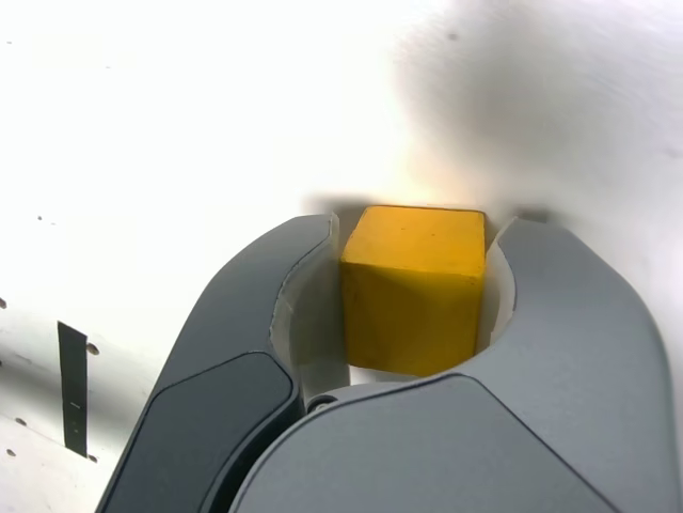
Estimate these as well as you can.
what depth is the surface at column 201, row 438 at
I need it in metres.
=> The camera sees the surface at column 201, row 438 at a depth of 0.062 m.
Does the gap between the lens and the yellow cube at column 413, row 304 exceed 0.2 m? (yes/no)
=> no
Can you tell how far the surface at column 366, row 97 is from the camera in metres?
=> The surface at column 366, row 97 sits 0.134 m from the camera.
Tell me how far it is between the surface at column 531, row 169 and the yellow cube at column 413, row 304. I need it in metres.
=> In the real scene, the surface at column 531, row 169 and the yellow cube at column 413, row 304 are separated by 0.059 m, point to point.
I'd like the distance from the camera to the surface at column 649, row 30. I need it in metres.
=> From the lens, the surface at column 649, row 30 is about 0.106 m away.
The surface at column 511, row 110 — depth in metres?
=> The range from the camera to the surface at column 511, row 110 is 0.124 m.
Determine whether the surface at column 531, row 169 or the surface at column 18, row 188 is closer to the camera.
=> In the comparison between the surface at column 531, row 169 and the surface at column 18, row 188, the closer to the camera is the surface at column 531, row 169.
